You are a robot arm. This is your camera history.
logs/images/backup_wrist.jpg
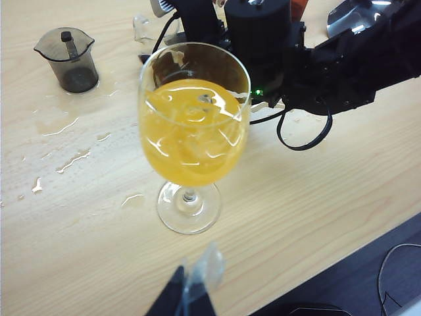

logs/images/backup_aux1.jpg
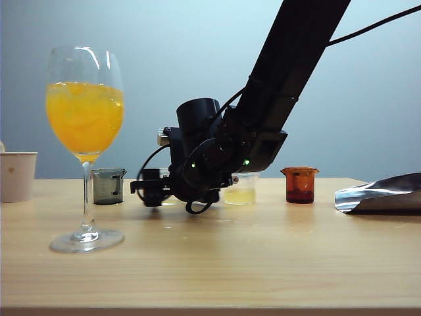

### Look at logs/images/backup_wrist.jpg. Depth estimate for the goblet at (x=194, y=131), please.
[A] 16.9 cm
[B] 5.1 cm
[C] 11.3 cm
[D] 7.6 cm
A

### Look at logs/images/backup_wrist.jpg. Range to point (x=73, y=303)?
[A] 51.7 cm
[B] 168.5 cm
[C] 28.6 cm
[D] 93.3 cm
C

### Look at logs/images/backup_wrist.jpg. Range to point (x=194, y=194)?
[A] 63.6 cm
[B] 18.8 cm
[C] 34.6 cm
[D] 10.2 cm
C

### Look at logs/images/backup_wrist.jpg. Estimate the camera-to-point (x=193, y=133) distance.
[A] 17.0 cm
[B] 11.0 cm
A

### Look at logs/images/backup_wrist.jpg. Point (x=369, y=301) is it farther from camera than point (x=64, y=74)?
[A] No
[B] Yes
B

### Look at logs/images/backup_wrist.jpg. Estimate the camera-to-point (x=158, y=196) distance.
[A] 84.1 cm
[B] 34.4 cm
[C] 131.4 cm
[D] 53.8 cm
B

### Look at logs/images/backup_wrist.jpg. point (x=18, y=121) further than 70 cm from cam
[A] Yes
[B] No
B

